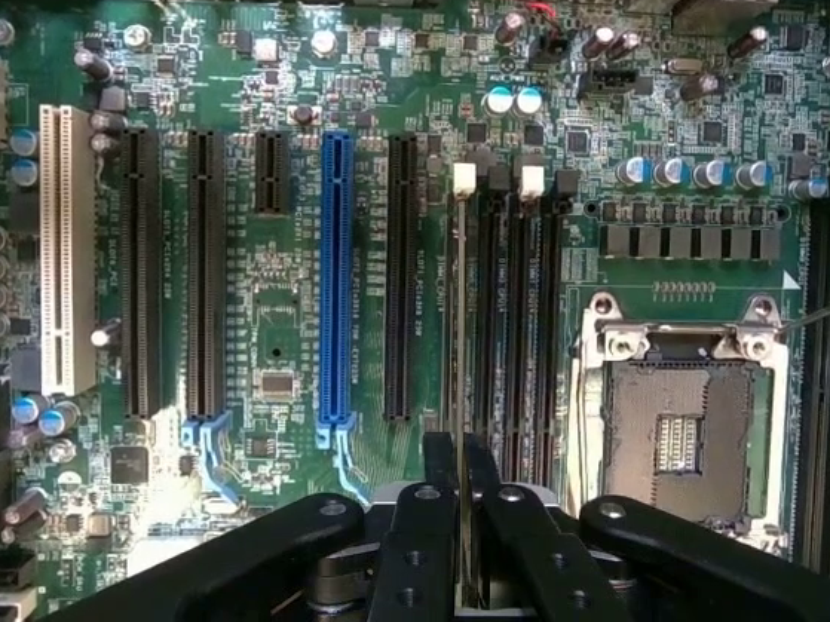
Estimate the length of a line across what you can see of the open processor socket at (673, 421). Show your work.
Actual span ≈ 7.6 cm
Opposite edges: (569, 421), (784, 423)
Span in pixels = sqrt((784 - 569)^2 + (423 - 421)^2) = 215 px
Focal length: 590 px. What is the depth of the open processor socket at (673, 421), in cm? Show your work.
Depth = focal length * actual span / span in pixels = 590 * 7.6 / 215 = 20.9 cm
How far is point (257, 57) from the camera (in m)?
0.184
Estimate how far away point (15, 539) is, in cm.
18.3
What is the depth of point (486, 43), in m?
0.189
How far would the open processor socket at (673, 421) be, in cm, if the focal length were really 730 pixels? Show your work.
Depth = focal length * actual span / span in pixels = 730 * 7.6 / 215 = 25.8 cm
